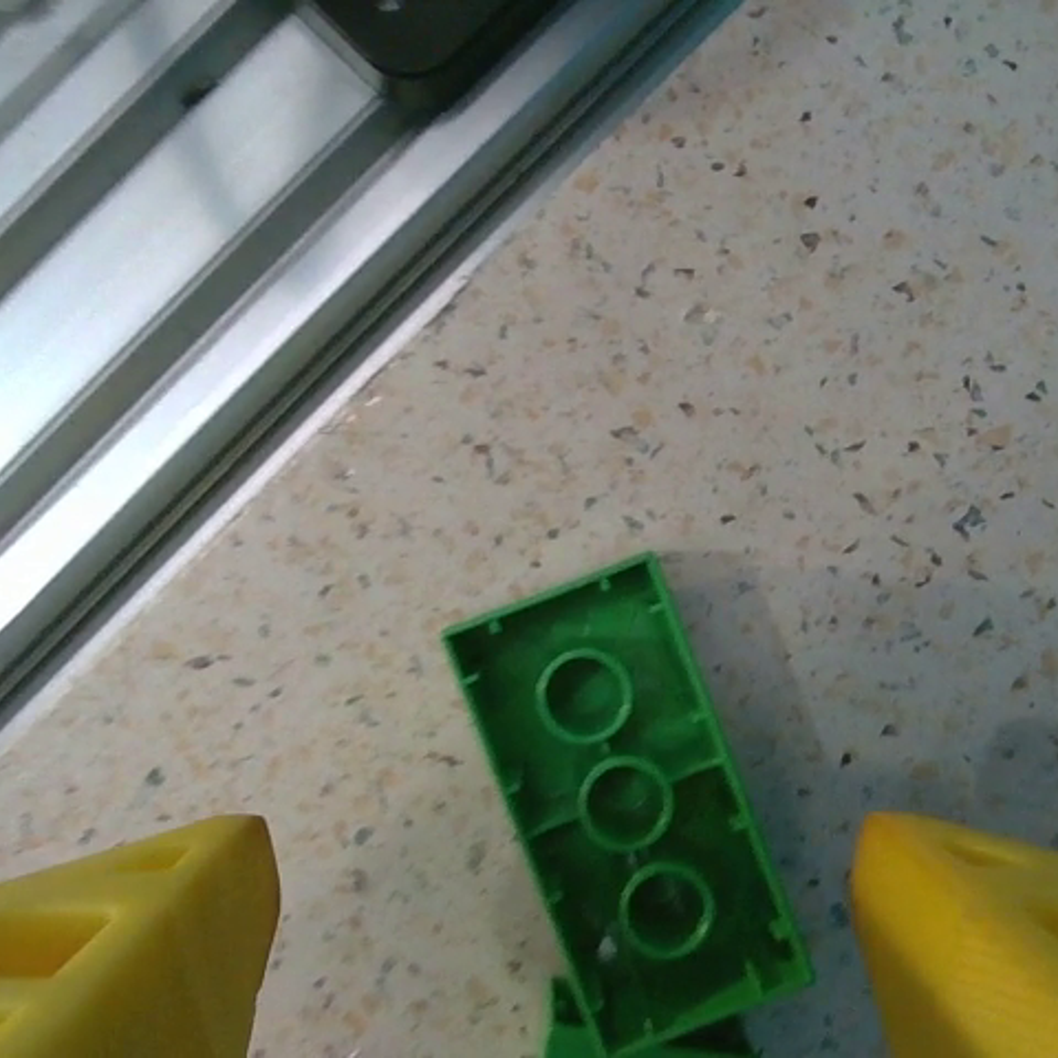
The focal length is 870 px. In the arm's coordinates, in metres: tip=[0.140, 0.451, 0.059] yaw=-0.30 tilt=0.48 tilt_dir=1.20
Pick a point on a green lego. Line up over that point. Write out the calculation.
Green lego: at (583, 684)
Going straight down, the gripper lands at: (553, 785)
Offset right in the picture: about 0.004 m
Offset up in the picture: about 0.014 m
Picture right, in the arm's axes = (cos(yaw), sin(yaw)) = (cos(-0.30), sin(-0.30)) = (0.955, -0.296)
Picture up, in the arm's axes = (-sin(yaw), cos(yaw)) = (0.296, 0.955)
Move = offset right * picture right + offset up * picture up = 0.004 * (0.955, -0.296) + 0.014 * (0.296, 0.955) = (0.008, 0.012) m
New position = tip + move = (0.140, 0.451) + (0.008, 0.012) = (0.148, 0.463) m
Length of the move = sqrt(0.008^2 + 0.012^2) = 0.014 m
Lined up to begin with (within 0.02 m)? 0.014 < 0.02, so yes
